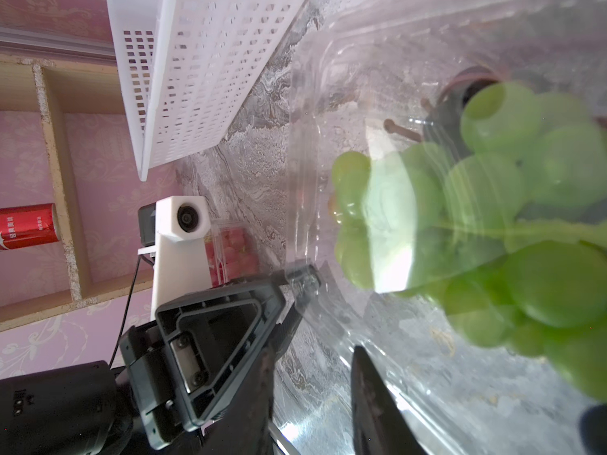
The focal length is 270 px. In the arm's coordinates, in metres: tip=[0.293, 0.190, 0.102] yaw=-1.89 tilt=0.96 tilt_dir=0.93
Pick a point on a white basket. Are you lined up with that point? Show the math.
White basket: pixel (228, 12)
Spot straight below the gripper: (447, 287)
Gap right in the picture ≈ -0.115 m
Gap up in the picture ≈ 0.145 m
Picture right, in the arm's axes = (cos(yaw), sin(yaw)) = (cos(-1.89), sin(-1.89)) = (-0.314, -0.949)
Picture up, in the arm's axes = (-sin(yaw), cos(yaw)) = (0.949, -0.314)
Move = gap right × picture right + gap up × picture up = -0.115 × (-0.314, -0.949) + 0.145 × (0.949, -0.314) = (0.174, 0.064) m
New position = tip + move = (0.293, 0.190) + (0.174, 0.064) = (0.467, 0.254) m
Distance to move = √(0.174² + 0.064²) = 0.185 m
Lined up (within 0.02 m)? 0.185 ≥ 0.02, so no
